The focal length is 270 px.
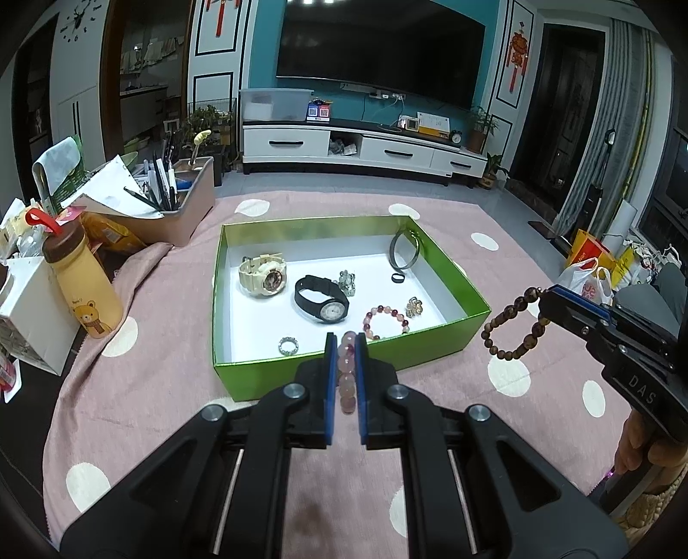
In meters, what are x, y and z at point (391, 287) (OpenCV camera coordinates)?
(0.068, 0.020, 0.373)

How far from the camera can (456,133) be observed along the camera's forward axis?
1.95 m

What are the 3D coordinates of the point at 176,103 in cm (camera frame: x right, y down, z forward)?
(-223.2, -225.7, 246.2)

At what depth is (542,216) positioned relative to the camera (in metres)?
2.07

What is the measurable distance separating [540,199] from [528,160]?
21.06 inches

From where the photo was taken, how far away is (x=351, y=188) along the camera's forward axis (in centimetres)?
171.1

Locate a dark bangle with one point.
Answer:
[404,250]

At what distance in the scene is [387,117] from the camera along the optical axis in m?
1.91

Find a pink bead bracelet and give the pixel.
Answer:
(346, 374)

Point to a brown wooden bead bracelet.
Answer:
(514, 329)

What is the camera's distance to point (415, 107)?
1862mm

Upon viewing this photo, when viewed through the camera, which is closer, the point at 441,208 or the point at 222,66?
the point at 441,208

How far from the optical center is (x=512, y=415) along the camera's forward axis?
0.23m

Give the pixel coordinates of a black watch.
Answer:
[321, 299]

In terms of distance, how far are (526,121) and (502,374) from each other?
3.00 metres

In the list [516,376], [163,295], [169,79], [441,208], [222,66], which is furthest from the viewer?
[169,79]

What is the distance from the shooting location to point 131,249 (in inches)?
12.85

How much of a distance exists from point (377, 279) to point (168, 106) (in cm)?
390.1

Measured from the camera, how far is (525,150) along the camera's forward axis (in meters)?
2.18

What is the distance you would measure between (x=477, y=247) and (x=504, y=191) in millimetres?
2583

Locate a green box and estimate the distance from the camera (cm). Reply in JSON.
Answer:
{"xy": [241, 379], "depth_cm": 19.0}

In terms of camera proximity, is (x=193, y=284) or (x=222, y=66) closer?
(x=193, y=284)

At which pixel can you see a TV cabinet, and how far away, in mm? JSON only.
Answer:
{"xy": [361, 151], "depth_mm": 1777}
